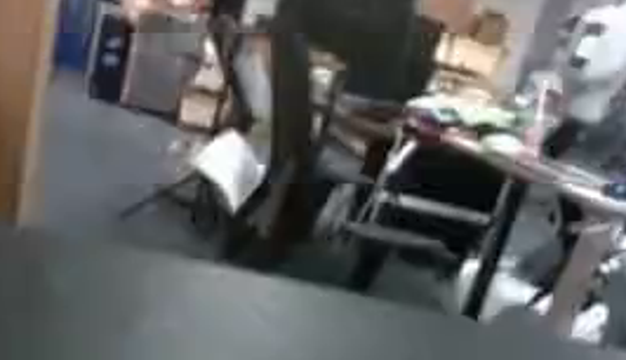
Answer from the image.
The depth at the surface at (198,229) is 11.7 ft.
The camera is separated from the surface at (551,358) by 2.0 ft.
Taking the surface at (20,269) as the reference, the surface at (598,238) is farther away by 4.6 ft.
The estimated depth of the surface at (100,52) from the camera is 21.1 ft.
Seen from the camera, the surface at (109,191) lies at a depth of 12.3 ft.
Measured from the camera, the surface at (525,252) is 11.2 ft away.
The actual distance between the surface at (100,52) and the surface at (598,238) is close to 17.4 ft.
